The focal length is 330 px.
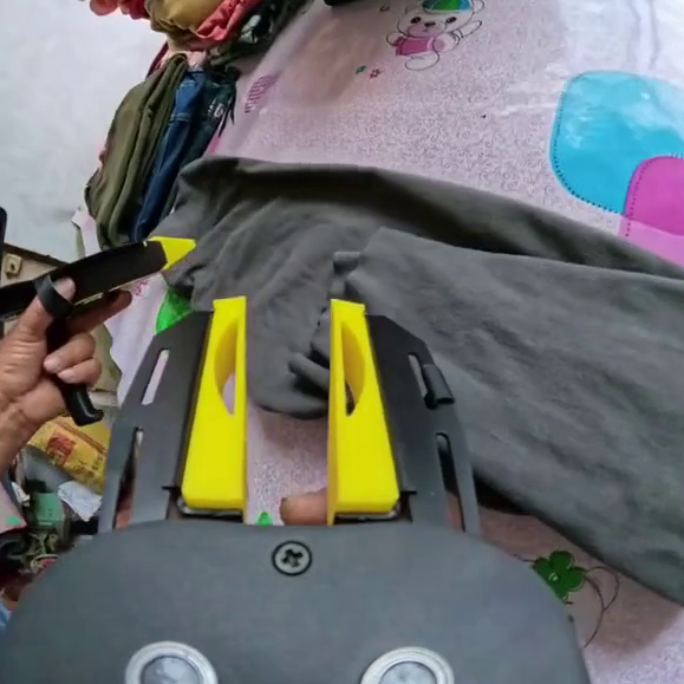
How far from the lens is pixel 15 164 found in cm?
98.5

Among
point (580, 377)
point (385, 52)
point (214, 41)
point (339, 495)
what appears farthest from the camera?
point (214, 41)

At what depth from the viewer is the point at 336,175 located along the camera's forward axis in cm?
28.5

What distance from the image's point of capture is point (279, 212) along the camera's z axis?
337mm

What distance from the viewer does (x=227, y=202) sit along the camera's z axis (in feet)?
1.292

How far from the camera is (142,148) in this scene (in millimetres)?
472

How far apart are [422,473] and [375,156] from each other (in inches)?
12.33

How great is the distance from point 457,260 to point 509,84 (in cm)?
18.9

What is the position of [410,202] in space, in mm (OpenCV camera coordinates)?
(57, -107, 246)

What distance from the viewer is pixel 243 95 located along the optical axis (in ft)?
1.638

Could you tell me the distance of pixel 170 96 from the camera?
18.28 inches

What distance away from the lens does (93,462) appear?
167.8 cm

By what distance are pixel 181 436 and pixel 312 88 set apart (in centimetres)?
48.7

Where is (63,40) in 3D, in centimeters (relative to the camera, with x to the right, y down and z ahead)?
(-138.2, -152.9, 81.5)

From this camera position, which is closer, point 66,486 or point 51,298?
point 51,298

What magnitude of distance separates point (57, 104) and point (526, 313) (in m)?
2.104

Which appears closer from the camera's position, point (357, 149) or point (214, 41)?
point (357, 149)

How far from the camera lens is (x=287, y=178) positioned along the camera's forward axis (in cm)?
32.2

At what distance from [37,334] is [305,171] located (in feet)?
0.924

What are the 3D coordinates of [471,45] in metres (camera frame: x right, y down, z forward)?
(0.152, -0.296, 0.246)

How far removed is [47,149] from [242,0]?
1525 millimetres

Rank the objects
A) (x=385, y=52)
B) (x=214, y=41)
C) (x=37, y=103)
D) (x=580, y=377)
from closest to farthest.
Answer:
(x=580, y=377) < (x=385, y=52) < (x=214, y=41) < (x=37, y=103)

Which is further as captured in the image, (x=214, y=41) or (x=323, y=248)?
(x=214, y=41)
